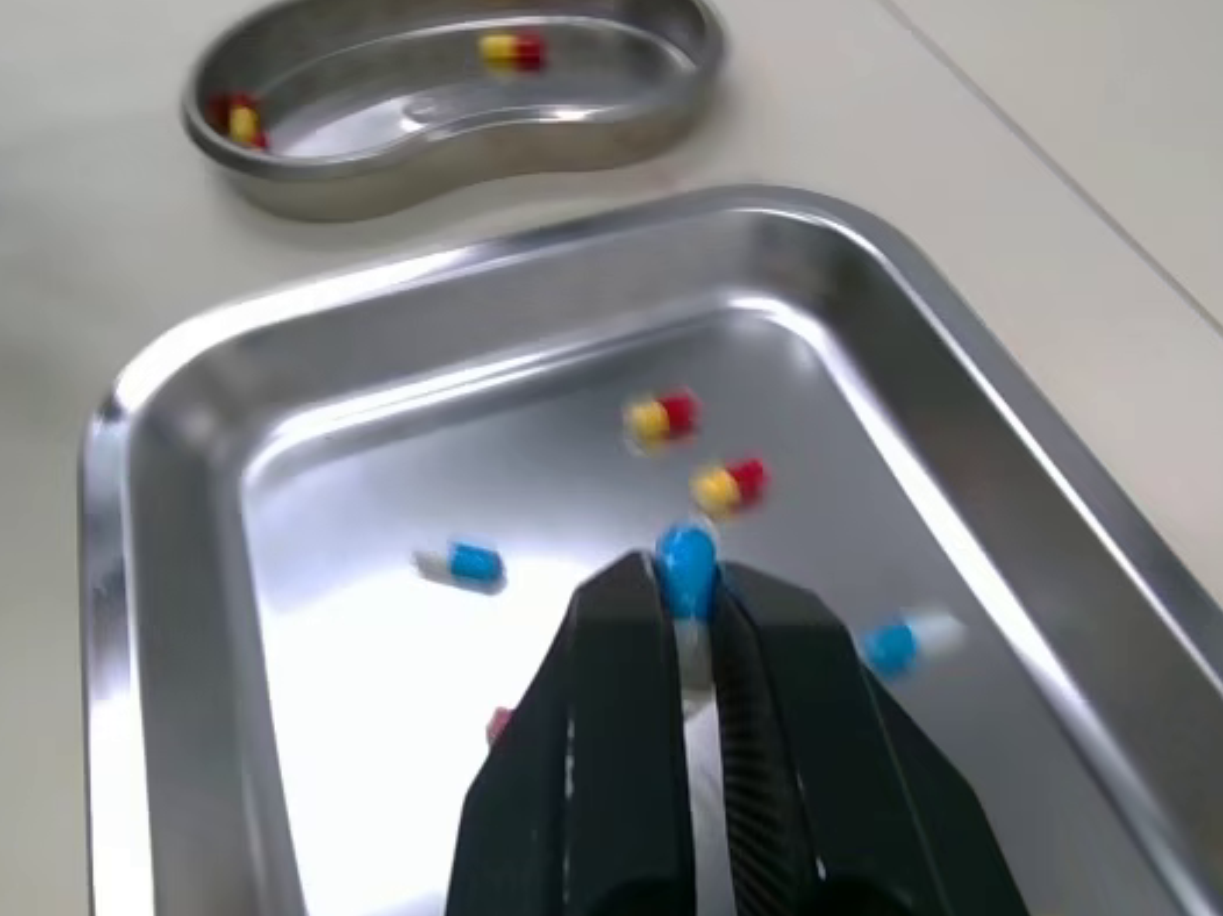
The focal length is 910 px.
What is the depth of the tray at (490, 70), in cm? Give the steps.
Real size: about 17.8 cm
Edge pixels: (188, 132), (719, 24)
Apparent size = sqrt((719 - 188)^2 + (132 - 24)^2) = 542 px
Depth = focal length * real size / apparent size = 910 * 17.8 / 542 = 29.9 cm
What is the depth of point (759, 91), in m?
0.331
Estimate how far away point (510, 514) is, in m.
0.225
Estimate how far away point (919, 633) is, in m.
0.206
